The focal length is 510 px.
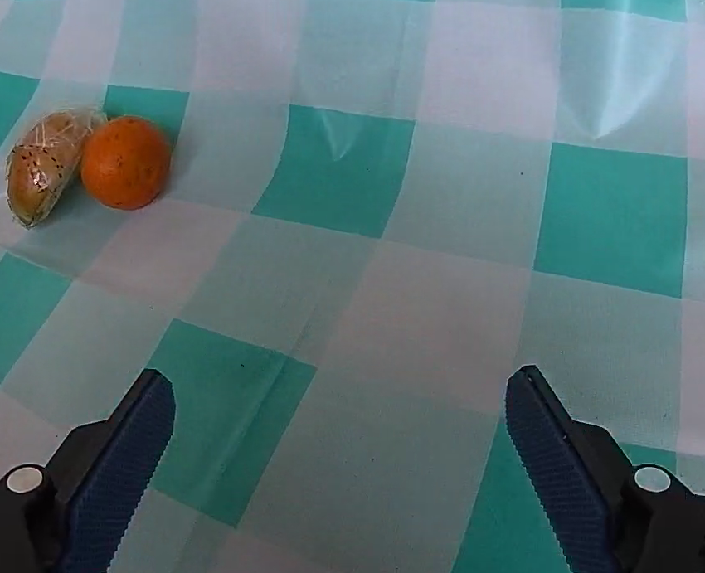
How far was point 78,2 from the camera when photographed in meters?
0.241

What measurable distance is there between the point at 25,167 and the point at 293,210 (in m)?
0.126

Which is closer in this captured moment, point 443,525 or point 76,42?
point 443,525

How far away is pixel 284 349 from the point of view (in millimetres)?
165

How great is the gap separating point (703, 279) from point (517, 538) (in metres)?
0.112

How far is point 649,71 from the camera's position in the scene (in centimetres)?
16.6

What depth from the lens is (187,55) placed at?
0.227m

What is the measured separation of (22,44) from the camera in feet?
0.819

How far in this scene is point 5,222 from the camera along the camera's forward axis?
22.6 centimetres

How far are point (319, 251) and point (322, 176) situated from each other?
1.57 inches

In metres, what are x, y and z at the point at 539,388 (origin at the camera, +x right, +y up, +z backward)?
(0.040, -0.023, -0.104)

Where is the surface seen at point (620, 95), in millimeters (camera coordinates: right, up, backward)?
(108, 74, -175)

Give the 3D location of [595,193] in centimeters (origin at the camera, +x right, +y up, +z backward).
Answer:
(9.2, 3.4, -17.7)

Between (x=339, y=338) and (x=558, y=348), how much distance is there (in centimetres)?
7.1

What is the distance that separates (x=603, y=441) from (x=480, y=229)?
0.366 ft

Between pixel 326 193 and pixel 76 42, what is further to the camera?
pixel 76 42

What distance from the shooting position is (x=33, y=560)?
55mm

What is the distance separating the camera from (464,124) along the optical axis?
199 mm

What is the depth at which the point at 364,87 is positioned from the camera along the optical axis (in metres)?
0.209

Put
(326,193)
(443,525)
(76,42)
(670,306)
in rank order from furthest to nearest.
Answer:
1. (76,42)
2. (326,193)
3. (670,306)
4. (443,525)

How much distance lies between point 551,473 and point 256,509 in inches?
3.18

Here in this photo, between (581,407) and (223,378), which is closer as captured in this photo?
(581,407)

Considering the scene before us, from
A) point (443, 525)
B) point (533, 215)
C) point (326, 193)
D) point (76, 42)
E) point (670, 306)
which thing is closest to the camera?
point (443, 525)
